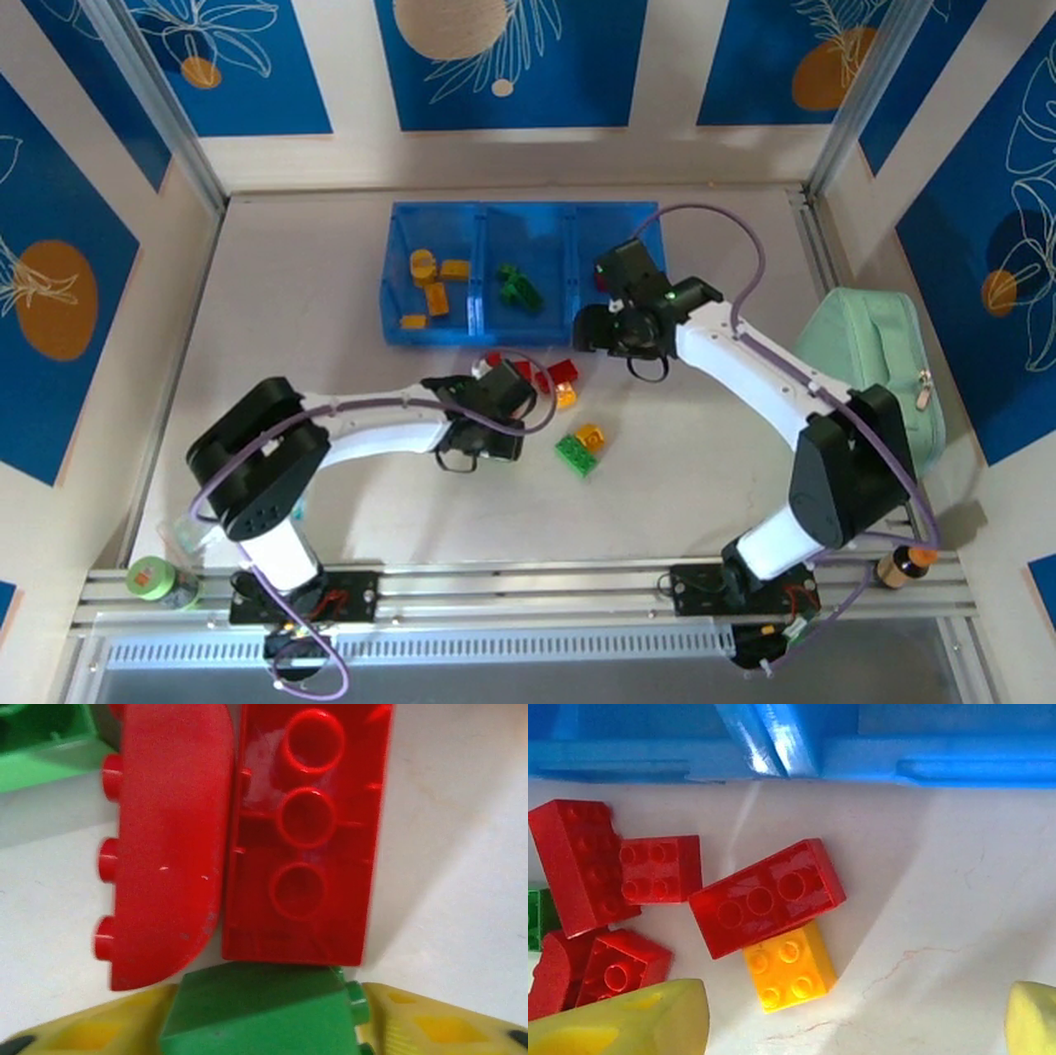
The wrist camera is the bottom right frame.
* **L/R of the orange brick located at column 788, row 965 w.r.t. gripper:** left
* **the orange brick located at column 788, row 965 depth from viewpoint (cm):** 20.8
